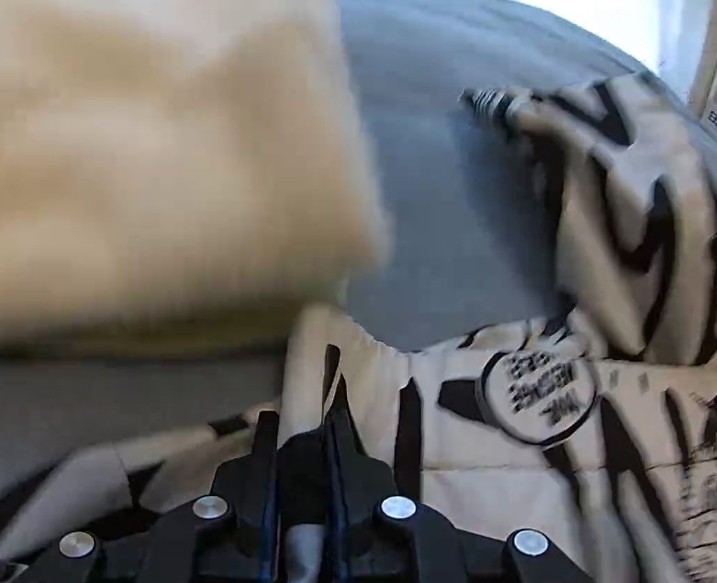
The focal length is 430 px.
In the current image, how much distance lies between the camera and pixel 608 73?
572 mm

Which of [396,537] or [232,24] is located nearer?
[396,537]

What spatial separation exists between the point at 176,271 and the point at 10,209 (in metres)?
0.076

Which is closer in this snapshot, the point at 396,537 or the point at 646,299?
the point at 396,537

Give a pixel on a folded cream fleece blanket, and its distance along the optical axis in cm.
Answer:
(71, 156), 12.5 cm

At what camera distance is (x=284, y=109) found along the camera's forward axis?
0.117 metres

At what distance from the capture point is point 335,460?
9.4 centimetres

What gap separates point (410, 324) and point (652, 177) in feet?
0.454

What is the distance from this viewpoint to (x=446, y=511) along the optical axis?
0.121 meters

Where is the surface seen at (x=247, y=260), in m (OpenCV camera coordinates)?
(-0.029, -0.008, 0.111)

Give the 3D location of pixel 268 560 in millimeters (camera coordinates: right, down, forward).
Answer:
(-14, 47, 64)

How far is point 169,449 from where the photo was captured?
0.118 m

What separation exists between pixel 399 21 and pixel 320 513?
519 mm

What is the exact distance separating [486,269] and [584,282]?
0.052m

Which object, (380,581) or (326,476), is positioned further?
(326,476)

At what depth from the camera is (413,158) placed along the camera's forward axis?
256mm

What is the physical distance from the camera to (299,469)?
0.098m

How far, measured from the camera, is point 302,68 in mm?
125
